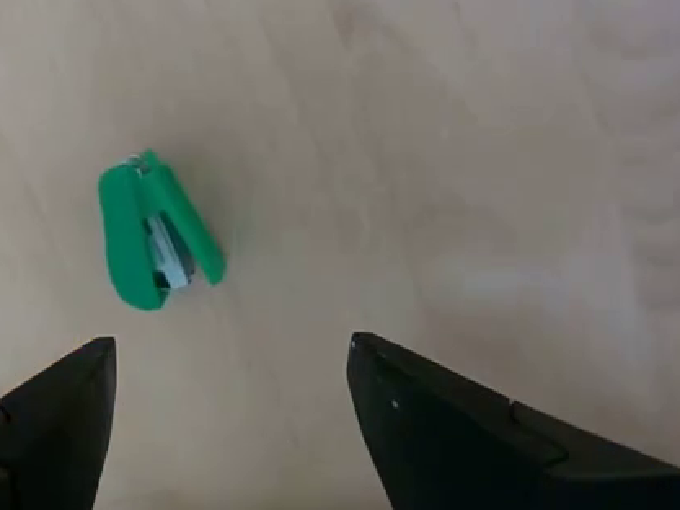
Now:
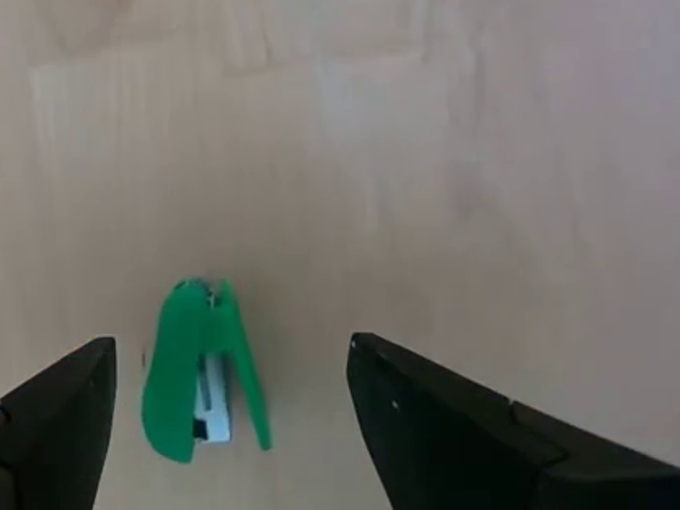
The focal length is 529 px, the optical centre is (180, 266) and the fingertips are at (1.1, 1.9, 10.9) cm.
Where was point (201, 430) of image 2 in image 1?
[163, 281]
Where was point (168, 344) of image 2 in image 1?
[114, 219]
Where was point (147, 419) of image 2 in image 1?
[115, 279]
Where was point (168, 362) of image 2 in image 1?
[118, 233]
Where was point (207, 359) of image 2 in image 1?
[151, 222]
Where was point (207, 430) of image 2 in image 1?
[168, 279]
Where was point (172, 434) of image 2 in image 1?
[139, 289]
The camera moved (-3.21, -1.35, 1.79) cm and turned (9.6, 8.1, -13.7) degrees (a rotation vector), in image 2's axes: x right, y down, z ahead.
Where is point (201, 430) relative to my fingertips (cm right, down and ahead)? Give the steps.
Same point in image 1: (163, 281)
Lens distortion: small
Without the rotation = (163, 281) rotated by (-9.6, -8.1, 13.7) degrees = (73, 357)
Disparity in x = 73 - 201 = -128 px
Pixels from centre = 73 - 180 = -107 px
Depth = (focal length * move right - pixels from centre * move ahead) / disparity = (529 * (-3.21) - (-107) * 1.79) / (-128) = (-1698.09 - (-191.53)) / (-128) = -1506.56 / (-128) = 11.8 cm
Right of the camera = (x - centre x) * depth / focal length = (201 - 180) * 11.8 / 529 = 0.5 cm
Down from the camera = (y - centre y) * depth / focal length = (430 - 266) * 11.8 / 529 = 3.7 cm
Offset = (right, down, depth) - fingertips = (0.5, 3.7, 11.8) - (1.1, 1.9, 10.9) = (-0.6, 1.8, 0.9) cm
Would closing now pinch that exact spot? no
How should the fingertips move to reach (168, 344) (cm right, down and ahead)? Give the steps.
Same point in image 1: (114, 219)
Lens distortion: small
Without the rotation = (114, 219) rotated by (-9.6, -8.1, 13.7) degrees = (40, 283)
Disparity in x = 40 - 168 = -128 px
Pixels from centre = 40 - 180 = -140 px
Depth = (focal length * move right - pixels from centre * move ahead) / disparity = (529 * (-3.21) - (-140) * 1.79) / (-128) = (-1698.09 - (-250.6)) / (-128) = -1447.49 / (-128) = 11.3 cm
Right of the camera = (x - centre x) * depth / focal length = (168 - 180) * 11.3 / 529 = -0.3 cm
Down from the camera = (y - centre y) * depth / focal length = (344 - 266) * 11.3 / 529 = 1.7 cm
Offset = (right, down, depth) - fingertips = (-0.3, 1.7, 11.3) - (1.1, 1.9, 10.9) = (-1.4, -0.2, 0.4) cm
Would closing now pinch that exact spot? yes
